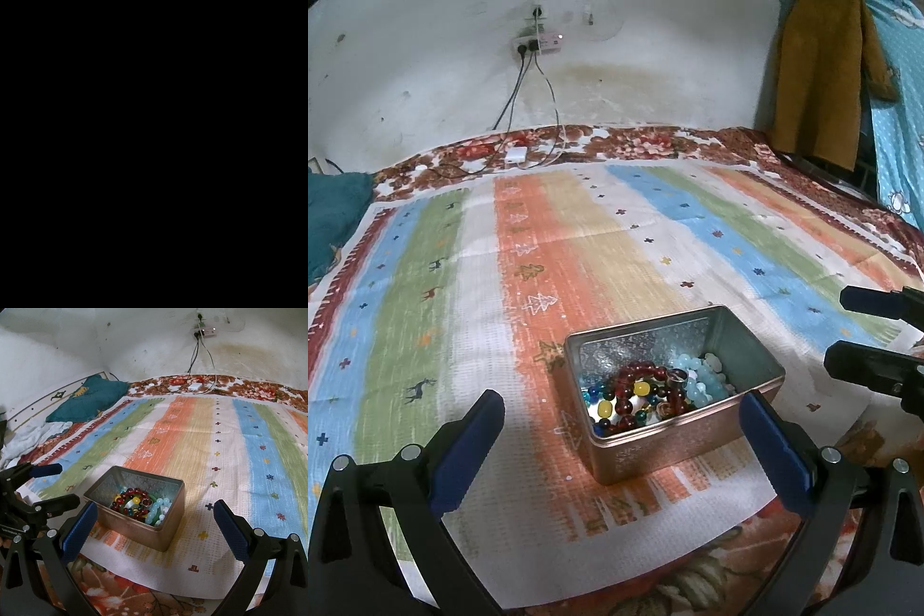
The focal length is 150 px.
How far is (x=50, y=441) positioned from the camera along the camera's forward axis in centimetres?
59.3

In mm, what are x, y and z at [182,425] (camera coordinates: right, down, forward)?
(102, -128, 497)

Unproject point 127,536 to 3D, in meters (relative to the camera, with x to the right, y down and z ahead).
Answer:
(-0.042, 0.118, 0.208)

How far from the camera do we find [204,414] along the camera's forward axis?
0.552 m

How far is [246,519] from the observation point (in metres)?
0.191

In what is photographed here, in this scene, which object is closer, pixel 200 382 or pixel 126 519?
pixel 126 519

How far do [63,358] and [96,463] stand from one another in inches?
42.30

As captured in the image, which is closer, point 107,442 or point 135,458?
point 135,458

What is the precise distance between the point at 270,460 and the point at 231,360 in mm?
918

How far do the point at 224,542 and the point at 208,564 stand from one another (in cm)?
4.2

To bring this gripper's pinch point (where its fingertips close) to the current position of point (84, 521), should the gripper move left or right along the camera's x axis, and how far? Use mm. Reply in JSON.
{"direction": "left", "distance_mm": 49}

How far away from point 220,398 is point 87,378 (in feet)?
3.466

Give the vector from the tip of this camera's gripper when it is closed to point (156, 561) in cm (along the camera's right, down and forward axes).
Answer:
(-0.2, 10.4, 4.4)

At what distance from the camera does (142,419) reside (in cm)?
60.4

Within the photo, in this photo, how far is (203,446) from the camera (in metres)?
0.384

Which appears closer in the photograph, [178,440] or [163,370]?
[178,440]

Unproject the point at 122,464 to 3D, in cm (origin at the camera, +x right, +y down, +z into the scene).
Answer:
(-8.1, 0.8, 37.5)

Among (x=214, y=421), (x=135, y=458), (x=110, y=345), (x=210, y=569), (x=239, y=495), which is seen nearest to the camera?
(x=210, y=569)

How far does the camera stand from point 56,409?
781mm

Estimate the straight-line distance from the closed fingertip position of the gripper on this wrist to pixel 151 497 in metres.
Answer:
0.133

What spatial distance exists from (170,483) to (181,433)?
0.272 meters

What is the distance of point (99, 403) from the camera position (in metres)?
0.795

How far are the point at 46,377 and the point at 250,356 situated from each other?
4.879 feet

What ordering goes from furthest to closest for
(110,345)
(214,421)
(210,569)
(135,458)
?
1. (110,345)
2. (214,421)
3. (135,458)
4. (210,569)

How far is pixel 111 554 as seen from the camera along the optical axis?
0.188m

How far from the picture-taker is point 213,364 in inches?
33.26

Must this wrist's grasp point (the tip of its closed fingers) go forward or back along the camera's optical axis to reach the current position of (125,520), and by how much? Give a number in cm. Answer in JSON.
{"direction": "forward", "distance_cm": 4.2}
